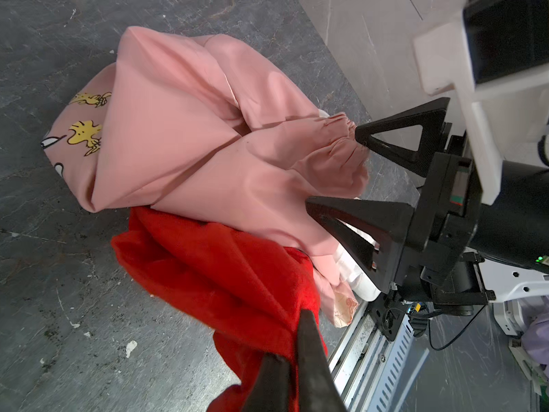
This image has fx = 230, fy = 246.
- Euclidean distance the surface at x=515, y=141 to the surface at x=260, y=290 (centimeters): 14.2
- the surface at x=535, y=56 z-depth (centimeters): 7.7
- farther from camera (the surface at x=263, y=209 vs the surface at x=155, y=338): surface at x=155, y=338
